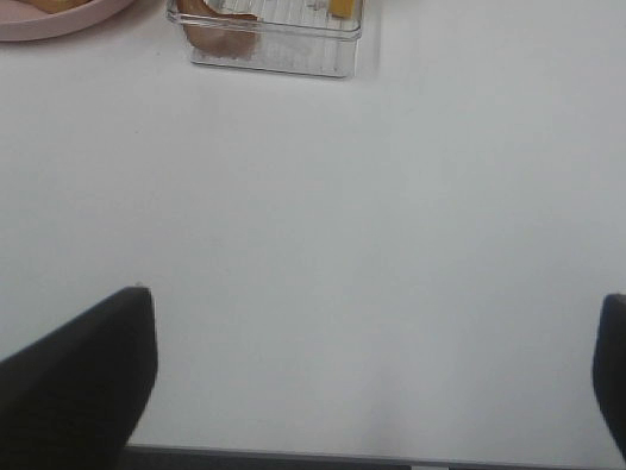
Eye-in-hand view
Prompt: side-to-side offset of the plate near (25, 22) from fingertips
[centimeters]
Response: Left: 23.6 cm

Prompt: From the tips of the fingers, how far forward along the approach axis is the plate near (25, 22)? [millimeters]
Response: 324 mm

